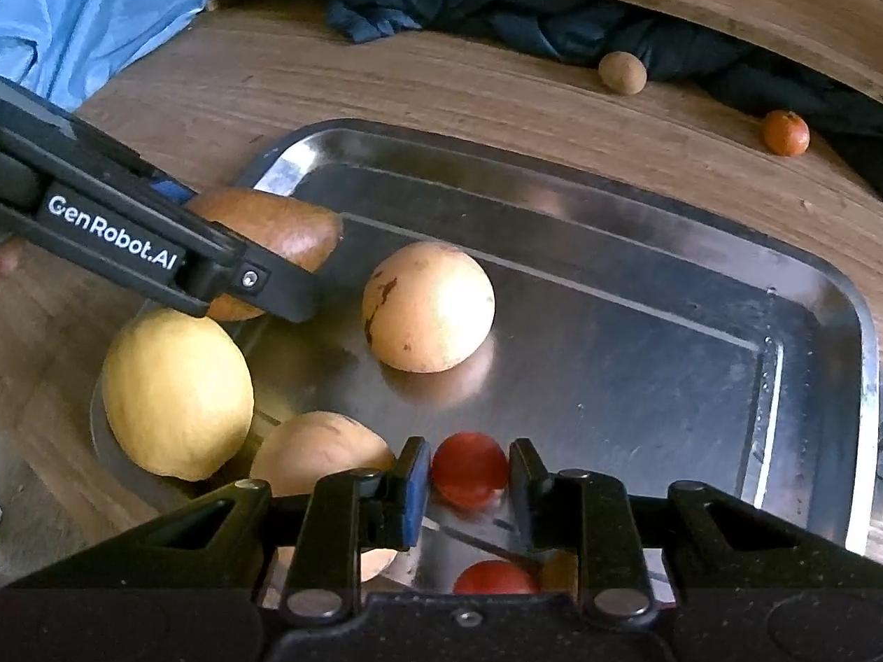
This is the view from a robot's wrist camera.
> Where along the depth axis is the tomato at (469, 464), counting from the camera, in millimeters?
~138 mm
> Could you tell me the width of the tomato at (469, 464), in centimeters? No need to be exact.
~2 cm
